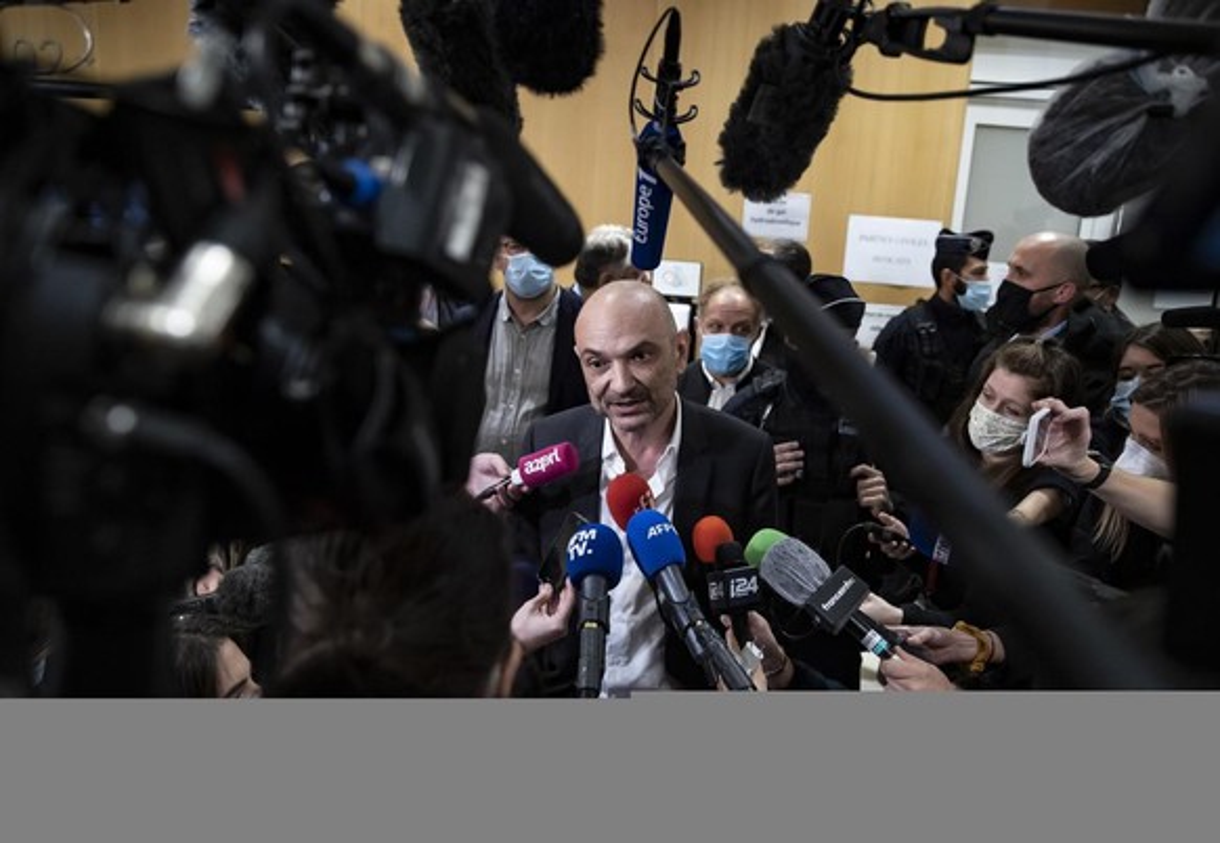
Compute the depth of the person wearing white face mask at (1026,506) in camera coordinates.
226.2 cm
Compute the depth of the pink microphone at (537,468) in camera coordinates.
209.5 cm
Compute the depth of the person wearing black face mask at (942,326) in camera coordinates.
361.4 cm
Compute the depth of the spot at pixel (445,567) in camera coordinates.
126.0 cm
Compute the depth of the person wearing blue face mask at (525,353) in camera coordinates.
322.8 cm
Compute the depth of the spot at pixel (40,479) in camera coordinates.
84.2 cm
